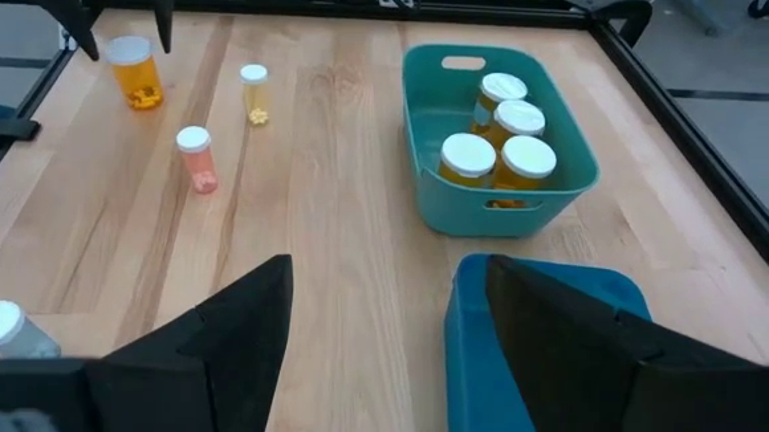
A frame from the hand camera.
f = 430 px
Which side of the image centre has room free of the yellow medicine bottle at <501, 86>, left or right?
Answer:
left
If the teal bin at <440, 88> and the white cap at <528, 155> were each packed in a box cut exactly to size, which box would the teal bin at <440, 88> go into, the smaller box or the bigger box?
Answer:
the bigger box
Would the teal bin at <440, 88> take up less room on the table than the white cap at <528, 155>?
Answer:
no
